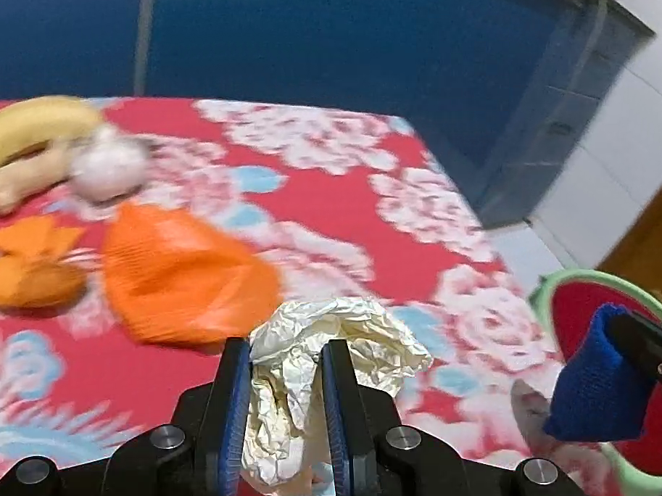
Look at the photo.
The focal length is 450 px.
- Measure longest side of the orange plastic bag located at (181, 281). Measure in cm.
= 9.5
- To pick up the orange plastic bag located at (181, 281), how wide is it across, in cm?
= 6.3
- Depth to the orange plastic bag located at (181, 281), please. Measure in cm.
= 21.9
